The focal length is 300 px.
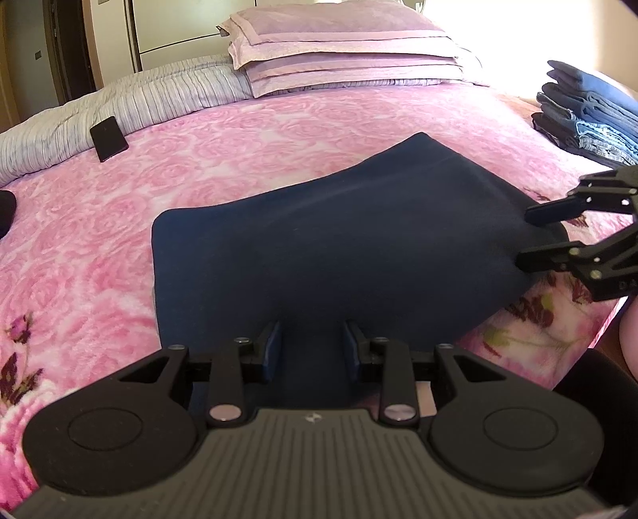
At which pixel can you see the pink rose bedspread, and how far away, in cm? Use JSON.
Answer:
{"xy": [199, 160], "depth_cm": 43.5}

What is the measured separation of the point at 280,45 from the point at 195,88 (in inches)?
9.96

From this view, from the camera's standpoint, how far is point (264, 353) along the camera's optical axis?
0.334ft

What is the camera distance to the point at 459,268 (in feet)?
0.641

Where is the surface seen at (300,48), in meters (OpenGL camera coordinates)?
(-0.044, 0.573, -0.658)

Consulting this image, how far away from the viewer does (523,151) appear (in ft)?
1.525

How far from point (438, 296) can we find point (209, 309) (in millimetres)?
144

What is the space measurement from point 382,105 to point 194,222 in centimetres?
57.1

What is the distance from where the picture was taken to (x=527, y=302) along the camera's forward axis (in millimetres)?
197

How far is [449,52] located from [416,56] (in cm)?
13.1

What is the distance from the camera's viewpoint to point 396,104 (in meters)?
0.643

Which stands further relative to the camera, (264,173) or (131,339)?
(264,173)

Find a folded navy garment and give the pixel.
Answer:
[339, 240]

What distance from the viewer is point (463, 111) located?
0.639 meters

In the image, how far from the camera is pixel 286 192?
0.282 meters

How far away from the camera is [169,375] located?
0.075 meters

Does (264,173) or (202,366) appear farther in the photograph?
(264,173)

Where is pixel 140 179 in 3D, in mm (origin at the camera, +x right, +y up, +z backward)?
(-276, 130, -403)

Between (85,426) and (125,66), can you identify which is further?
(125,66)
